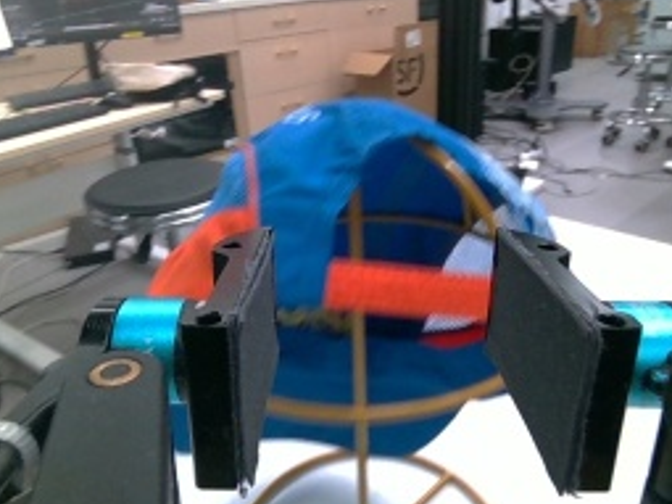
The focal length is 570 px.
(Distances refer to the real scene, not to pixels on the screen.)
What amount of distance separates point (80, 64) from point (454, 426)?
2.340m

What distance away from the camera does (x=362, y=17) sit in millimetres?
3234

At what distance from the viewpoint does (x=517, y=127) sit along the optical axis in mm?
3497

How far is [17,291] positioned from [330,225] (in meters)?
2.120

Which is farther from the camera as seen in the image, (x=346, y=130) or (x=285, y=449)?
(x=285, y=449)

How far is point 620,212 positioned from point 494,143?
1042 mm

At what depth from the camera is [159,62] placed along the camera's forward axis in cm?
254.6

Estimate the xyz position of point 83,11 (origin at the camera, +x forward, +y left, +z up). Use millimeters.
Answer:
(1643, 741, 703)

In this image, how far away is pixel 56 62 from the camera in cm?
221.4

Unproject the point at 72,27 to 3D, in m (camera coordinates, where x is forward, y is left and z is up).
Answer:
(1.640, 0.771, 0.655)

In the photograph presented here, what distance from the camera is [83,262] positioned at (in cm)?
213.3

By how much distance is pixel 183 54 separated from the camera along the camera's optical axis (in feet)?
8.563

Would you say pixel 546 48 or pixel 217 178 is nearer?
pixel 217 178

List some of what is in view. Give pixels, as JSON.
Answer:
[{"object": "cap", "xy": [351, 196]}]

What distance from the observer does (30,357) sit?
149.2cm

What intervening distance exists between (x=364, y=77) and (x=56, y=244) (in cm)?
174.2

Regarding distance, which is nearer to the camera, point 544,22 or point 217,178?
point 217,178

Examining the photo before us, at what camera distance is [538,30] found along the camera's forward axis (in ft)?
12.546
